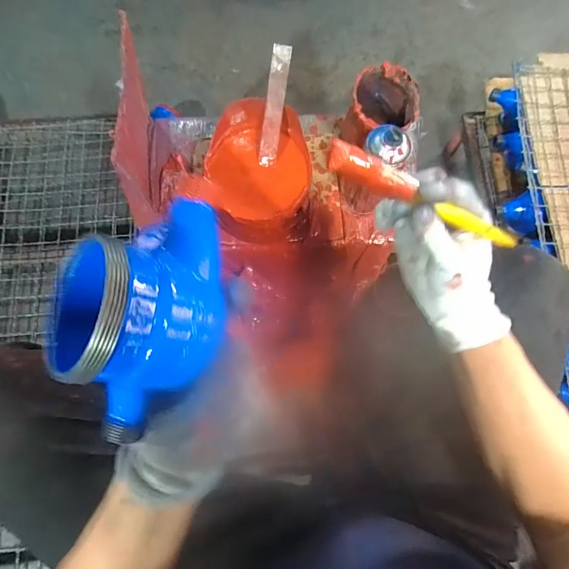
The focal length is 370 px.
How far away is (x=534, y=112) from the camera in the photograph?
27.02 inches

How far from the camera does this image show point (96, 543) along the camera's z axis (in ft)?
0.871

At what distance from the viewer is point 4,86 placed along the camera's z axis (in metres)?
0.914

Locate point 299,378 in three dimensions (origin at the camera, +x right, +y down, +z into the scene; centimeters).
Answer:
(2.9, 18.3, 71.4)

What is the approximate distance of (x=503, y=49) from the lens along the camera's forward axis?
98.9cm

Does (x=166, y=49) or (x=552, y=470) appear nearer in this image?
(x=552, y=470)

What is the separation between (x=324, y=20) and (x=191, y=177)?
0.718m

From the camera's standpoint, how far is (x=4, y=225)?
72.7 cm

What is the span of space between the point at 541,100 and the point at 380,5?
0.570m

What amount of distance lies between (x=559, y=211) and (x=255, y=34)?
84.5 cm

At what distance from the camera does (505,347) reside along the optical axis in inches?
12.54

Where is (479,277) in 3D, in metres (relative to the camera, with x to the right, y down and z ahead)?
(0.169, -0.006, 0.319)

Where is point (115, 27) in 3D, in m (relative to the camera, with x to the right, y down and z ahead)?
(-0.422, -0.640, 0.913)

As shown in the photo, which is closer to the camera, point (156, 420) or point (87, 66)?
point (156, 420)

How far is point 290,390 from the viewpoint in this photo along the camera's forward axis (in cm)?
70.2

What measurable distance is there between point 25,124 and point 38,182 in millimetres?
127

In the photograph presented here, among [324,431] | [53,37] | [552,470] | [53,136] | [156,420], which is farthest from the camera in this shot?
[53,37]

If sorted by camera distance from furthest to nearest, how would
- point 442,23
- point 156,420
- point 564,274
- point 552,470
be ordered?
point 442,23, point 564,274, point 552,470, point 156,420

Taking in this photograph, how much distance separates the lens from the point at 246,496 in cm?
42.3

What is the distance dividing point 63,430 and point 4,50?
1051 millimetres

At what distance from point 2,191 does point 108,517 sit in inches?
29.30

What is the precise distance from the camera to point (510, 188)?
0.768 meters

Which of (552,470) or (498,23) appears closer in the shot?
(552,470)
